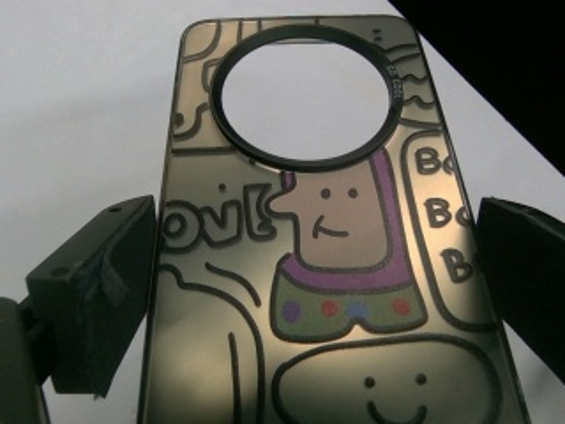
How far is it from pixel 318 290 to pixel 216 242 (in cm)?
2.4

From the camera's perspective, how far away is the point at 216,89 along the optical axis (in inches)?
4.06

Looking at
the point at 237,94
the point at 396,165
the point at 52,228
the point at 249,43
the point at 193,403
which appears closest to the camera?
the point at 193,403

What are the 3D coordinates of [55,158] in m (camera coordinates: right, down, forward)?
(-0.113, -0.027, 0.188)

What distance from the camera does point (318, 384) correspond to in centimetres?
7.2

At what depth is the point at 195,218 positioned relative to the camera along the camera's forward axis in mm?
87

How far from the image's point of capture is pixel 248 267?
0.268 ft

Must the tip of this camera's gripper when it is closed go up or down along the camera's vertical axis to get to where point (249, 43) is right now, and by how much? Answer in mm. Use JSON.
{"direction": "up", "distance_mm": 52}

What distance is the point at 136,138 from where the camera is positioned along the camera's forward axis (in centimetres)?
21.1

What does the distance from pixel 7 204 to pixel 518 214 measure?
0.195 m

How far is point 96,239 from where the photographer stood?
0.071 metres

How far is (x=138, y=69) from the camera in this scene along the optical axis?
0.235 meters

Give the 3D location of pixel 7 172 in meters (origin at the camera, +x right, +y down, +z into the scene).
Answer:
(-0.129, -0.019, 0.176)

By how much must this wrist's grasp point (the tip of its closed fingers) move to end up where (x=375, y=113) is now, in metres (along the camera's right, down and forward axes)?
(0.065, -0.079, 0.193)

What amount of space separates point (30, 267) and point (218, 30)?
127 mm

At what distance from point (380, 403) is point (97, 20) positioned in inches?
10.63

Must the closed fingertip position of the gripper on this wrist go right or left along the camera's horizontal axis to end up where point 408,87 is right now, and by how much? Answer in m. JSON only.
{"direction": "right", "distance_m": 0.026}

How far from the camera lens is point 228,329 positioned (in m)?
0.076

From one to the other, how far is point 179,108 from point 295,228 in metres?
0.045

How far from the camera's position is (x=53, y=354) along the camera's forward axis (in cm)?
6.4

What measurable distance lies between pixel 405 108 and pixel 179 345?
7.8 cm

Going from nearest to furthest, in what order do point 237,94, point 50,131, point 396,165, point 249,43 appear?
point 396,165 → point 249,43 → point 50,131 → point 237,94

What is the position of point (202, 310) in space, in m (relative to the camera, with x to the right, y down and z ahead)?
(-0.016, 0.020, 0.078)

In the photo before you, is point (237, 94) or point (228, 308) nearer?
point (228, 308)

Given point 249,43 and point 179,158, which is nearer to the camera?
point 179,158

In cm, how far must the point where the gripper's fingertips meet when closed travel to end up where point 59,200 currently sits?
13.2

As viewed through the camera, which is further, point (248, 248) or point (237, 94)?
point (237, 94)
